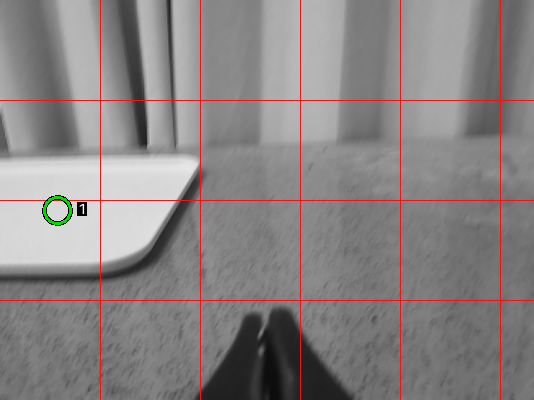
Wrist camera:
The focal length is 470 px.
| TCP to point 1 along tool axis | 0.318 metres. |
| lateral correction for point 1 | Left. |
